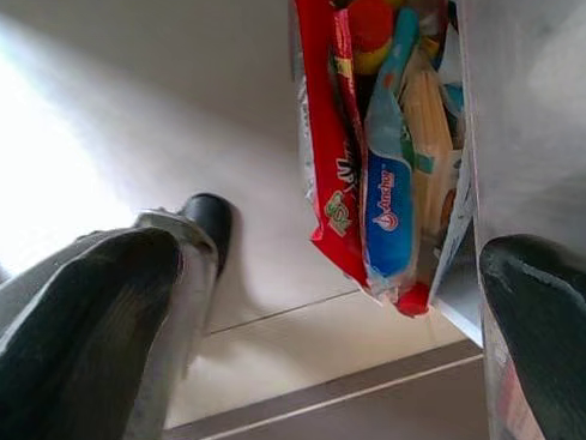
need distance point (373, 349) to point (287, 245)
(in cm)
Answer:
About 18.9 cm.
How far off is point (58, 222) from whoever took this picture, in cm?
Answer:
Maybe 62.0 cm.
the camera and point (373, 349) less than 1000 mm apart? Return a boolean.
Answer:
True
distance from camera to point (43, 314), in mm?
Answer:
It's about 62 mm away.
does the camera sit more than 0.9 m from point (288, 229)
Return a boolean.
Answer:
False
